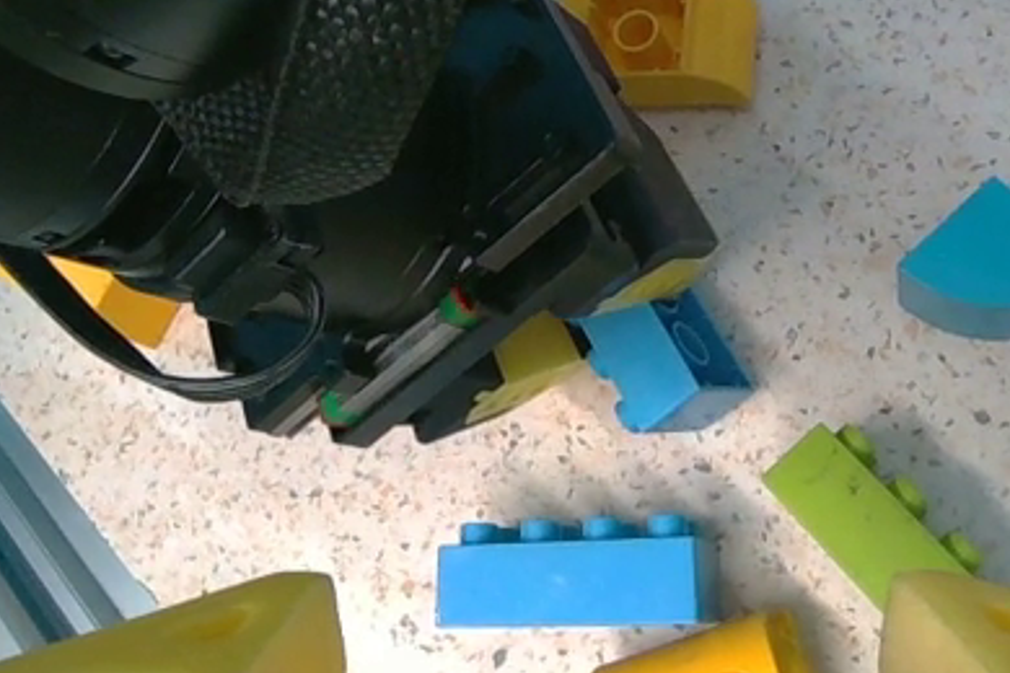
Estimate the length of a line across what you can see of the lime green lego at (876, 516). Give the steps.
True size ≈ 2.3 cm
Edge pixels: (834, 557), (910, 484)
Size in the image = sqrt((910 - 834)^2 + (557 - 484)^2) = 105 px
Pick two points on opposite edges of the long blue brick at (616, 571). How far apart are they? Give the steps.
True size ≈ 6.6 cm
Edge pixels: (438, 574), (715, 570)
Size in the image = sqrt((715 - 438)^2 + (574 - 570)^2) = 277 px
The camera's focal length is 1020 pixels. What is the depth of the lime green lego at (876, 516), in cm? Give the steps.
Distance from the camera = focal length * true size / size in the image = 1020 * 2.3 / 105 = 22.3 cm
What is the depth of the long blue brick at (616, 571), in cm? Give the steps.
Distance from the camera = focal length * true size / size in the image = 1020 * 6.6 / 277 = 24.3 cm
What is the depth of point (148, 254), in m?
0.15
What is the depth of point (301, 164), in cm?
11.3
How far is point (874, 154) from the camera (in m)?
0.28
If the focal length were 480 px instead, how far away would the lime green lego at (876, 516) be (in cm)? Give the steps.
Distance from the camera = focal length * true size / size in the image = 480 * 2.3 / 105 = 10.5 cm
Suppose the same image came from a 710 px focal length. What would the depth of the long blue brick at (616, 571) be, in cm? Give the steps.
Distance from the camera = focal length * true size / size in the image = 710 * 6.6 / 277 = 16.9 cm
